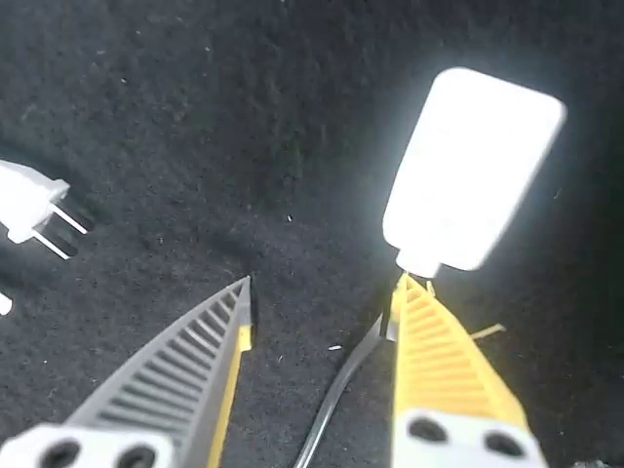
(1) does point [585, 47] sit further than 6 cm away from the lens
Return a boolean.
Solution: true
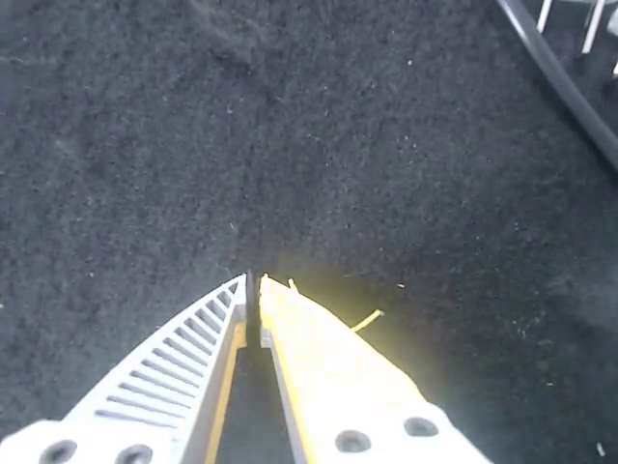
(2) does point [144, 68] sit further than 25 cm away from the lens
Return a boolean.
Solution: false
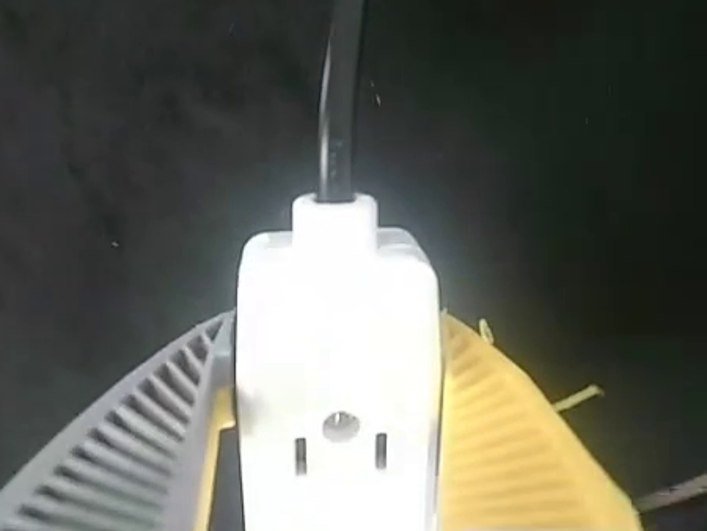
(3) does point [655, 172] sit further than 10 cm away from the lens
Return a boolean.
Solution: true
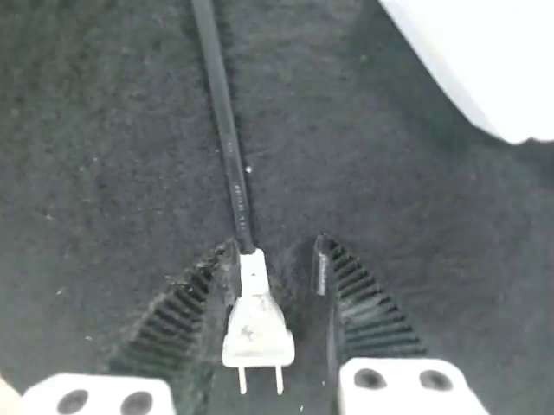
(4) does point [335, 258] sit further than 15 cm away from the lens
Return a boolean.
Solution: false
